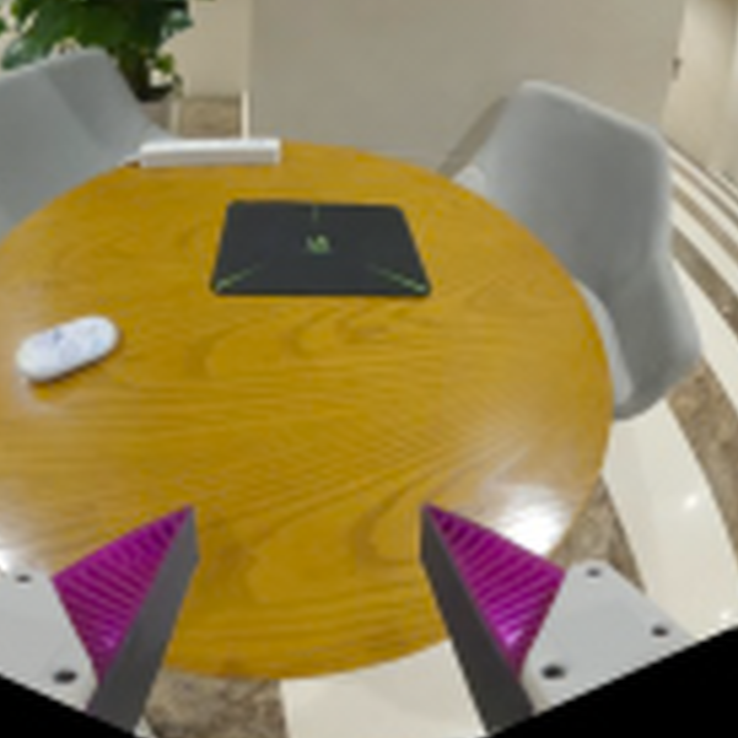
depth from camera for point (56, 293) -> The camera sees point (56, 293) at a depth of 17.6 in.
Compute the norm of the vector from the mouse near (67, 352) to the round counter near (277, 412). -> A straight line from the mouse near (67, 352) to the round counter near (277, 412) would be 8.1 in long.
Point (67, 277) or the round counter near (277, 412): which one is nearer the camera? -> Out of point (67, 277) and the round counter near (277, 412), closest to the camera is the round counter near (277, 412).
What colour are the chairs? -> Light grey
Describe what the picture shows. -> A gripper with purple ridged inner surfaces is in front of a round wooden table with a white mouse, a black mat with green markings and a long white object on it, with grey chairs and a leafy plant behind.
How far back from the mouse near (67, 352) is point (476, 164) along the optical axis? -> Along the optical axis, point (476, 164) is offset behind the mouse near (67, 352) by 30.0 in.
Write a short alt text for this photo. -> A two-fingered gripper reaches over a round wooden table holding a computer mouse and a dark mat.
